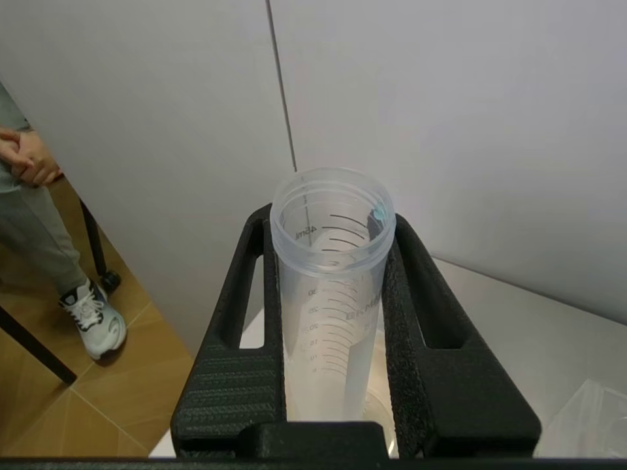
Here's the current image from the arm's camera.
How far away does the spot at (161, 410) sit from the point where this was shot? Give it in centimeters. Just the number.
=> 110.1
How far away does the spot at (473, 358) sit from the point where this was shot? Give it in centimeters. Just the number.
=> 7.6
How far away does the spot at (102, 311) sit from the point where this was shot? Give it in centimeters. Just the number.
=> 127.4
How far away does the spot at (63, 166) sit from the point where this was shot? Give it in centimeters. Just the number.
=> 63.5
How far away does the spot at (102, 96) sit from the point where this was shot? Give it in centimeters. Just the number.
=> 44.3
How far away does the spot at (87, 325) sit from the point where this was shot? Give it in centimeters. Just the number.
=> 123.4
